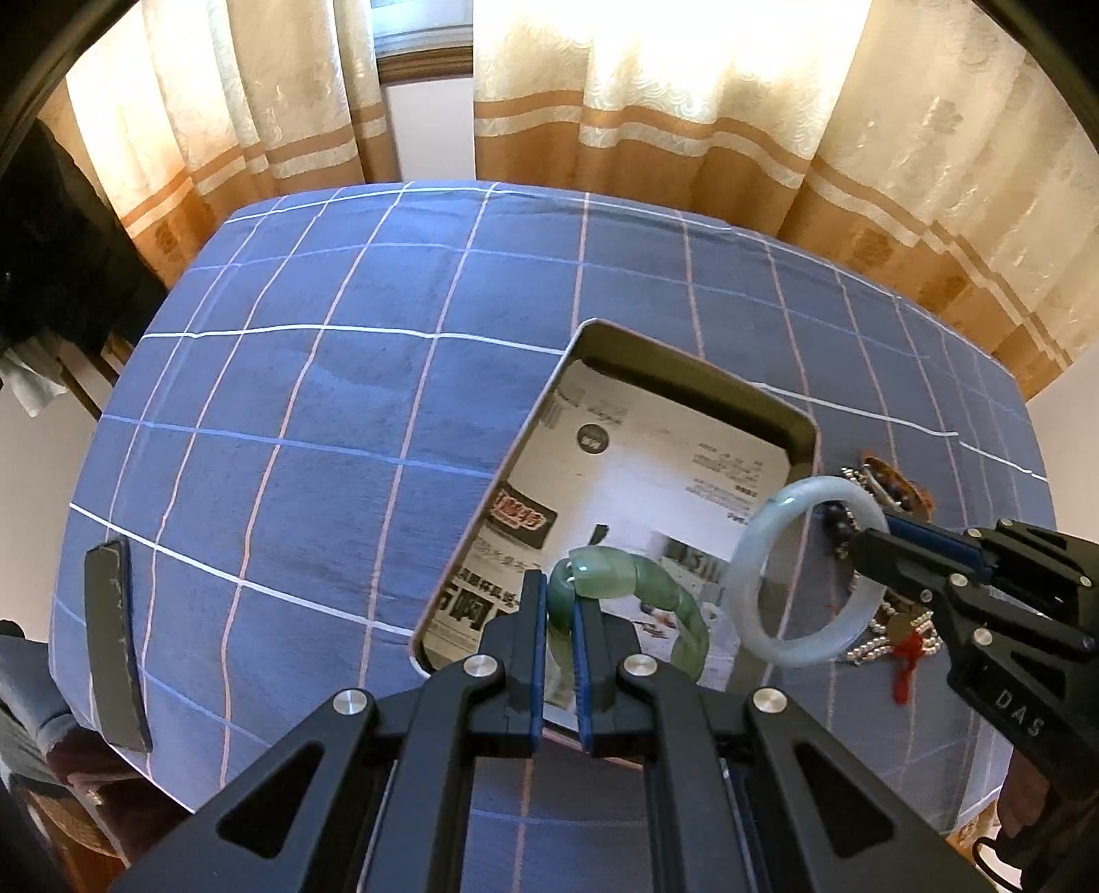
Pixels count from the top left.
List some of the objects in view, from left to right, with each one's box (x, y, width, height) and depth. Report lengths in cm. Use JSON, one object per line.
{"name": "rectangular tray", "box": [410, 319, 407, 371], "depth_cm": 24.0}
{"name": "newspaper", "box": [423, 361, 366, 328], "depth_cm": 23.8}

